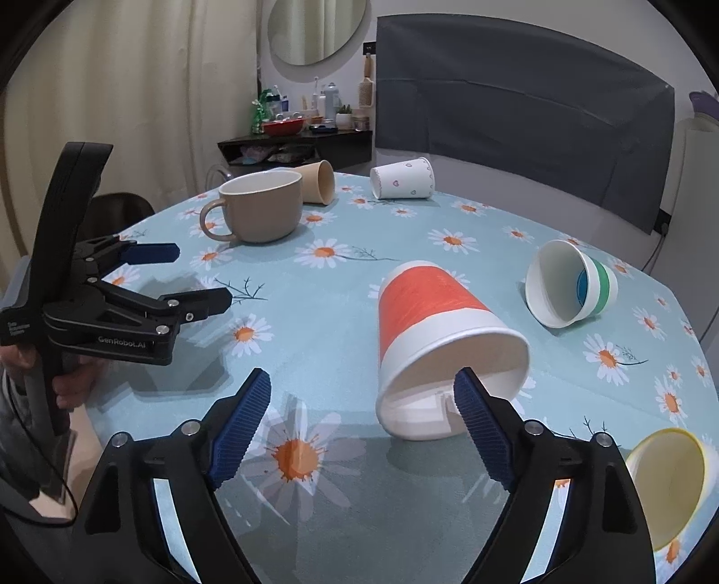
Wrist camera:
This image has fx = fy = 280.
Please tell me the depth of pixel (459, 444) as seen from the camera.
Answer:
129 mm
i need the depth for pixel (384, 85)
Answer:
843 mm
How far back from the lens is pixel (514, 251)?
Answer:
311 mm
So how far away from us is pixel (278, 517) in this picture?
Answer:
96 mm
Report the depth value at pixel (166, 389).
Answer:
146 mm
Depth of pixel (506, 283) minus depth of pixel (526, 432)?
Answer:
189 mm
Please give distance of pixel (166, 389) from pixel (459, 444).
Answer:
185 mm
